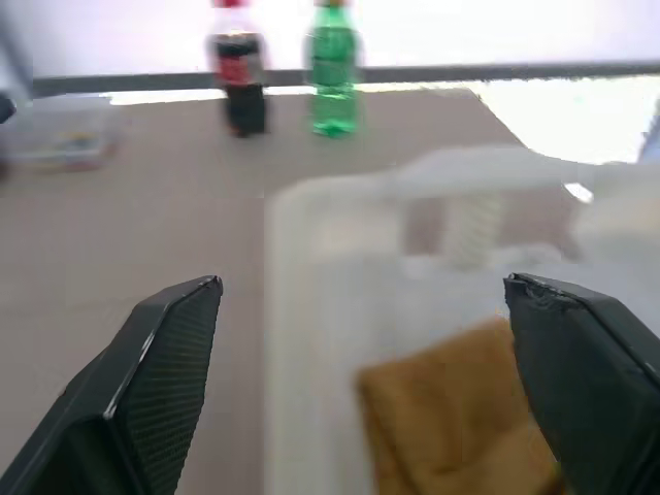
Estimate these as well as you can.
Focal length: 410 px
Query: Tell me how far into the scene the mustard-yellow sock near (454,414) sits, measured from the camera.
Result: 16.9 centimeters
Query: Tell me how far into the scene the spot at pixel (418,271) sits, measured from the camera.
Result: 26.0 centimeters
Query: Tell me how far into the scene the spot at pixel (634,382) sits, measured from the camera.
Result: 6.0 centimeters
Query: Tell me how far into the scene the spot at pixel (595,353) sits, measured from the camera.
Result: 6.6 centimeters
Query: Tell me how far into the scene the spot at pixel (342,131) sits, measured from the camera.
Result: 52.7 centimeters
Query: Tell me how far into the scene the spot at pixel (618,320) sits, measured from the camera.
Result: 6.8 centimeters
